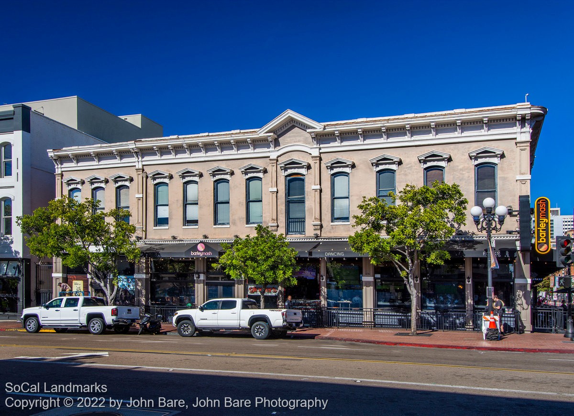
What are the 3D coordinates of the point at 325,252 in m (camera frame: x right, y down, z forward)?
(1.74, 2.00, 23.44)

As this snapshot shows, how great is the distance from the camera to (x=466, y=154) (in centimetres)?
2292

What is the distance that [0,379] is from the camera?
11.3 metres

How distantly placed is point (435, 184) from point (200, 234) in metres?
12.3

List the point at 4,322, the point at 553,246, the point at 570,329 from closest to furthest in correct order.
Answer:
the point at 570,329, the point at 4,322, the point at 553,246

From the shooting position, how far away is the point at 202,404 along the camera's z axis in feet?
28.7

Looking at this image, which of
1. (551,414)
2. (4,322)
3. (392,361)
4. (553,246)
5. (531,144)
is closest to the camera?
(551,414)

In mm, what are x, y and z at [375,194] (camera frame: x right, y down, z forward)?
(4135, -613, 24141)

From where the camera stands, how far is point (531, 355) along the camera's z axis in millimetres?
15820

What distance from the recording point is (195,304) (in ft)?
88.0

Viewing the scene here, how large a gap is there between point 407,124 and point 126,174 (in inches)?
599

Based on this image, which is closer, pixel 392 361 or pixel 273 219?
pixel 392 361

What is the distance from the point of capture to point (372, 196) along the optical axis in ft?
77.7

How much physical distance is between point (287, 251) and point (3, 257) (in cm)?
1829

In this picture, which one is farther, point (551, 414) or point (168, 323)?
point (168, 323)

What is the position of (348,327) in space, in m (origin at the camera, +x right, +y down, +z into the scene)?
(2.83, 5.49, 23.83)

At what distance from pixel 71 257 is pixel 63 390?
1520 cm

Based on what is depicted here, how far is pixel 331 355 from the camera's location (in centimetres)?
1485

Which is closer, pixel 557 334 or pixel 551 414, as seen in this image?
pixel 551 414

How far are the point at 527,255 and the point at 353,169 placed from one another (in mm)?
8425

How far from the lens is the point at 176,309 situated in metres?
26.0

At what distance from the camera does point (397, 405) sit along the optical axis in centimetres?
859

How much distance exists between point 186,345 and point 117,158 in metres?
14.7
